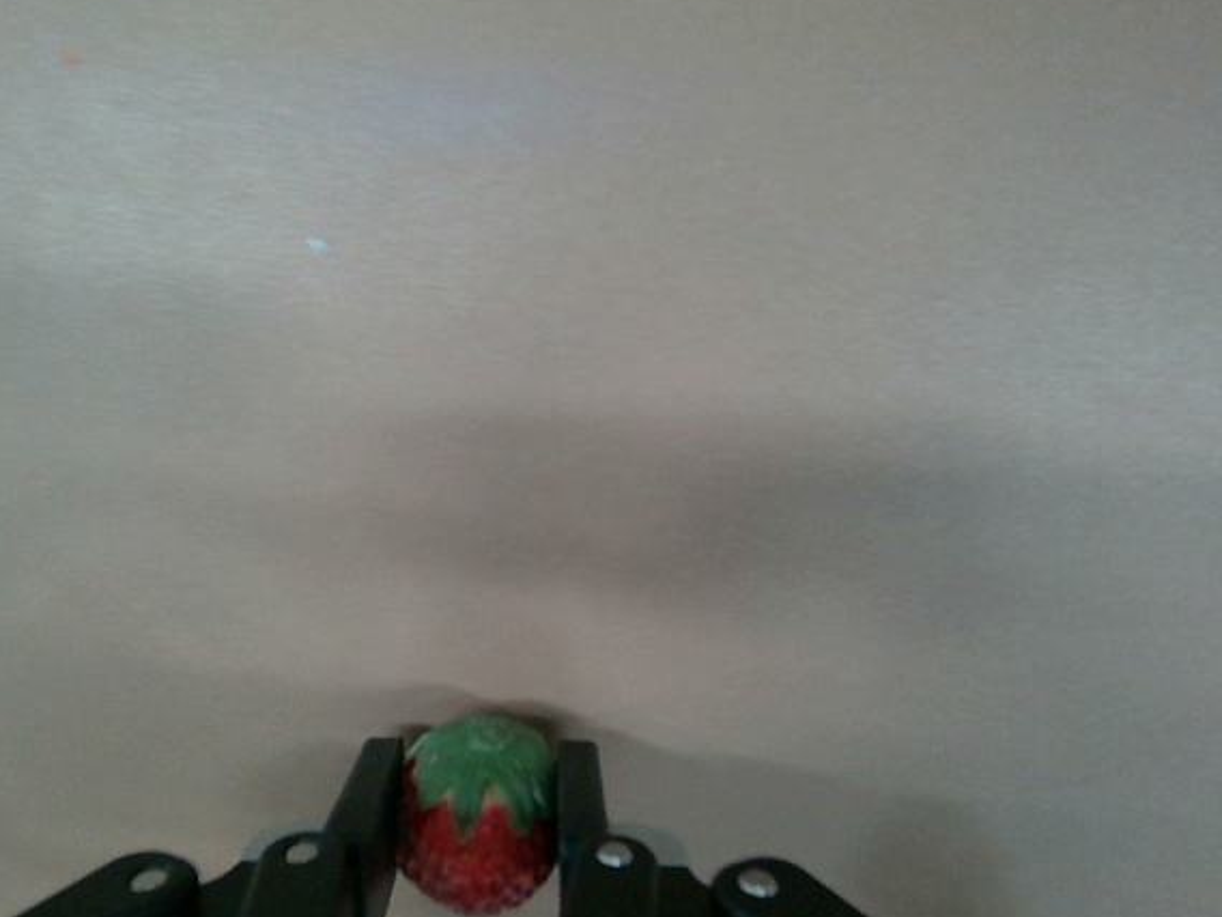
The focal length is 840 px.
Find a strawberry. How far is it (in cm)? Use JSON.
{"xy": [478, 840], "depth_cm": 13.4}
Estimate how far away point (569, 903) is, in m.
0.11
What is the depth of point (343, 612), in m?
0.16
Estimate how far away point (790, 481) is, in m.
0.15
